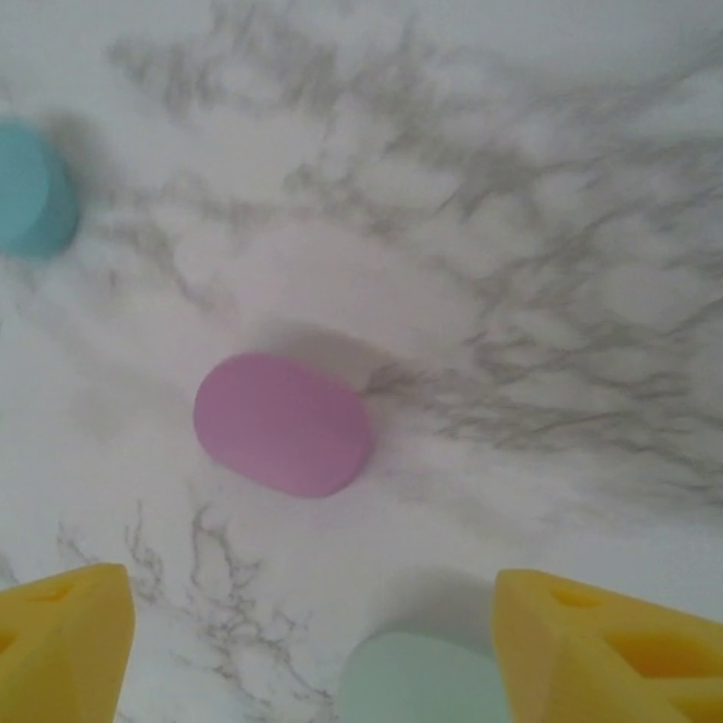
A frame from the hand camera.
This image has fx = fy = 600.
What horizontal direction, left or right, takes the mint case at 430,680 to the teal case at 15,186 in this picture?
left

Is the pink case at 283,425 misaligned with the gripper's pointing axis by more than 1.5 cm? Answer yes or no.
yes

Which way, up or down in the image, would the pink case at 283,425 have to slide to end up at the teal case at 15,186?
up

The pink case at 283,425 doesn't move. Which direction in the frame, up or down, does the mint case at 430,680 have to travel to reach it?
up

